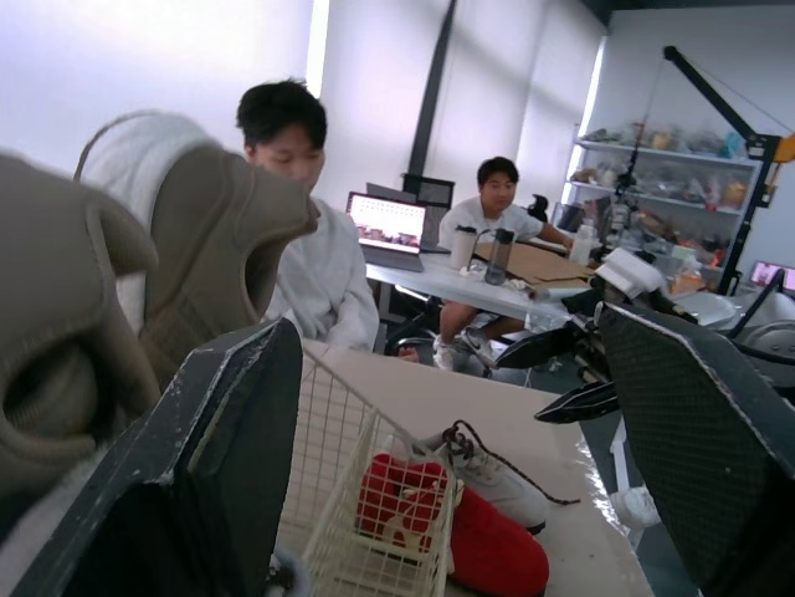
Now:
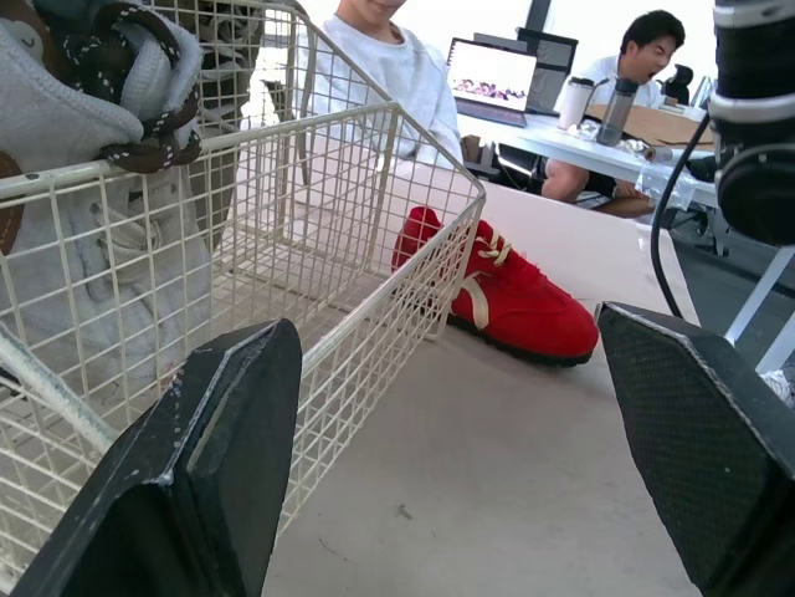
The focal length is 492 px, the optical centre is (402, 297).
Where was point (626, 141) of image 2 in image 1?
[510, 280]
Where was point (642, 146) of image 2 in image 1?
[524, 285]
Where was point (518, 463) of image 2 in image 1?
out of view
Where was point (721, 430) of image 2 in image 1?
on the gripper
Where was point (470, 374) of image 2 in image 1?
out of view
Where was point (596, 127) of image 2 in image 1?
[484, 268]
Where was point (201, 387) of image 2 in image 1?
on the gripper
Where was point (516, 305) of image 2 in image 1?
[476, 550]
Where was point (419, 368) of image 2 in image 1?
out of view
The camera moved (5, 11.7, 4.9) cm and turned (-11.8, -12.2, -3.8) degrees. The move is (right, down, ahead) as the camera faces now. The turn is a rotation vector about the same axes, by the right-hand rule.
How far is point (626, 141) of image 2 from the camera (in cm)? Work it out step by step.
Same point in image 1: (510, 280)
Lens distortion: small
With the camera's turn undone = (510, 280) rotated by (11.8, 12.2, 3.8) degrees = (637, 183)
Parallax in y = 183 − 141 = 42 px
Pixels from centre = 183 − 297 = -114 px
Depth = (focal length × move down − pixels from centre × move ahead) ÷ parallax = (492 × 11.7 − (-114) × 4.9) ÷ 42 = (5756.4 − (-558.6)) ÷ 42 = 6315 ÷ 42 = 150.4 cm
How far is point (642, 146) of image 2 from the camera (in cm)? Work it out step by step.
Same point in image 1: (524, 285)
Lens distortion: small
With the camera's turn undone = (524, 285) rotated by (11.8, 12.2, 3.8) degrees = (653, 189)
Parallax in y = 189 − 146 = 43 px
Pixels from centre = 189 − 297 = -108 px
Depth = (focal length × move down − pixels from centre × move ahead) ÷ parallax = (492 × 11.7 − (-108) × 4.9) ÷ 43 = (5756.4 − (-529.2)) ÷ 43 = 6285.6 ÷ 43 = 146.2 cm
